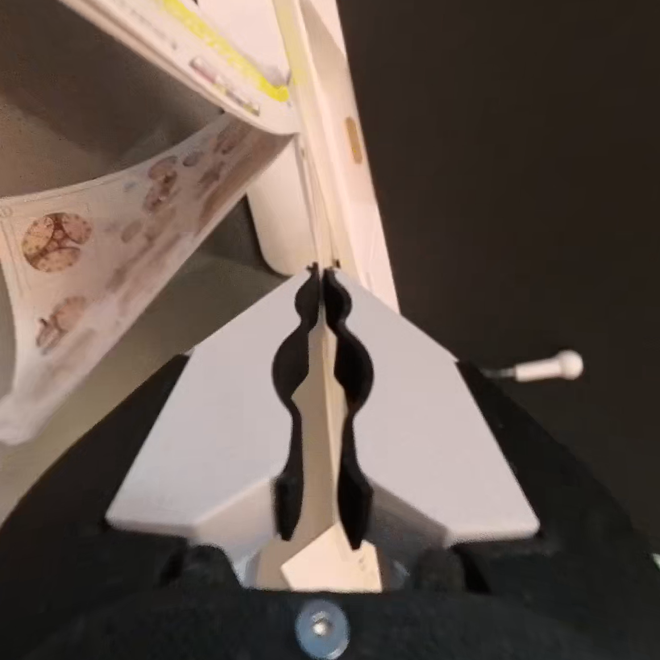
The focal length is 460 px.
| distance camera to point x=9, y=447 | 29 cm |
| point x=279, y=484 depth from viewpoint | 7 cm |
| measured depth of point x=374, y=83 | 17 cm |
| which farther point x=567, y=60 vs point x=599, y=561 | point x=567, y=60 |
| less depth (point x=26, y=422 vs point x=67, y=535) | point x=67, y=535 |
